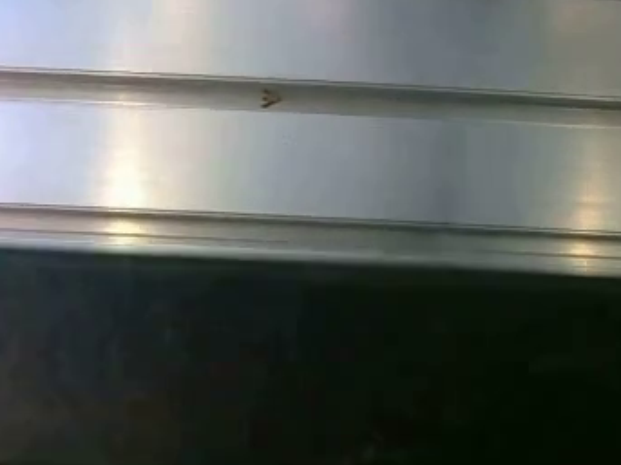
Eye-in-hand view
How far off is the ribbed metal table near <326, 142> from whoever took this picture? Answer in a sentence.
Relative to the camera, the ribbed metal table near <326, 142> sits at a depth of 8.3 inches.
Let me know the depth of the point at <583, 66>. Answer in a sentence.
The camera is separated from the point at <583, 66> by 8.5 inches.
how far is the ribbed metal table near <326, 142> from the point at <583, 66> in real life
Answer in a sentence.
A straight line from the point at <583, 66> to the ribbed metal table near <326, 142> would be 3.1 inches long.
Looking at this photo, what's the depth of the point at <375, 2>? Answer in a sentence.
In camera coordinates, the point at <375, 2> has a depth of 8.6 inches.
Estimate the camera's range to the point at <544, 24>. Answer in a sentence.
The point at <544, 24> has a depth from the camera of 8.6 inches.
